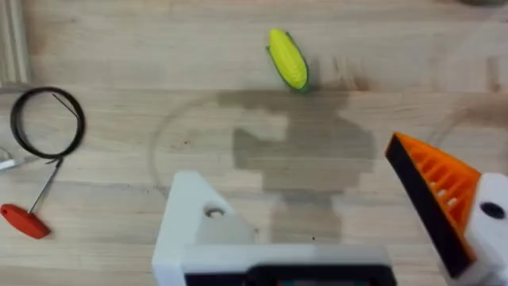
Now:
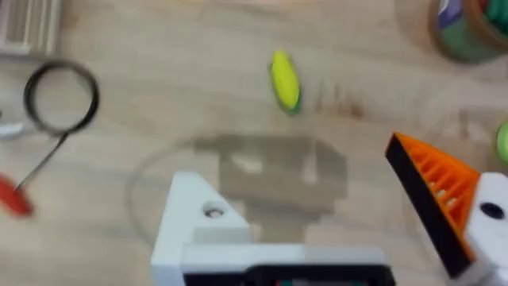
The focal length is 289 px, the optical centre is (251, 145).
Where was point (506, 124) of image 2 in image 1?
out of view
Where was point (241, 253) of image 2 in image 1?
on the gripper
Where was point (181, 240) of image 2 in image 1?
on the gripper
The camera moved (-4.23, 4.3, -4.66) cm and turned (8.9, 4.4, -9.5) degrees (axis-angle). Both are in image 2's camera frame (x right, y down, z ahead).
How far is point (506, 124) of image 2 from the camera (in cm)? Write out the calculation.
Same point in image 1: out of view, so can't triangulate
Estimated depth ~ 45.0 cm
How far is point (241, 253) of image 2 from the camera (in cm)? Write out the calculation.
Same point in image 1: it moves with the camera, so can't triangulate
Estimated depth ~ 10.4 cm
